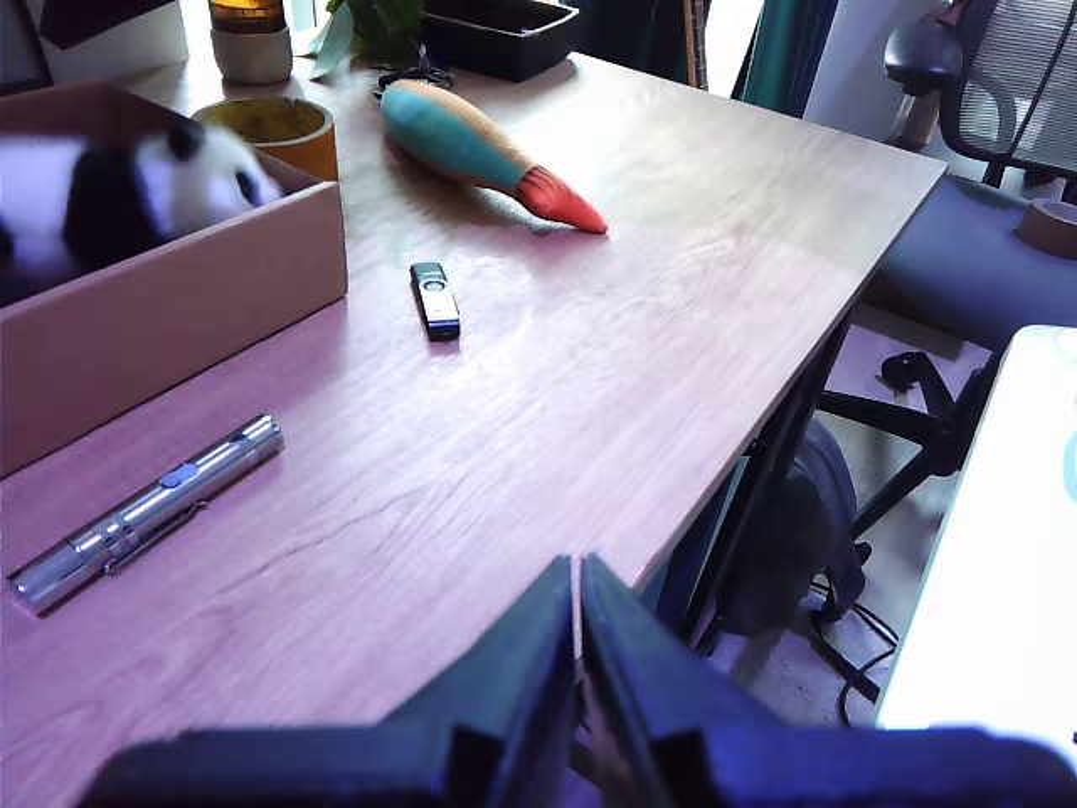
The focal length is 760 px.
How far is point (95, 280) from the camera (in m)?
0.303
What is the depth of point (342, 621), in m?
0.276
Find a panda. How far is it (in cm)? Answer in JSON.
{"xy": [137, 194], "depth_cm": 36.5}
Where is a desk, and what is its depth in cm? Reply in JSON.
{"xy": [572, 372], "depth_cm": 40.0}
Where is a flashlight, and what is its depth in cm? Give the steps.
Location: (147, 512)
Edge pixels: (136, 495), (162, 535)
Span in pixels = sqrt((162 - 136)**2 + (535 - 495)**2) = 48 px
True span ~ 1.8 cm
Distance = focal length * true span / span in pixels = 760 * 1.8 / 48 = 28.5 cm
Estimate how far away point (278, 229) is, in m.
0.365
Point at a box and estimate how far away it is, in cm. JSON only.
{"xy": [167, 312], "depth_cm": 33.7}
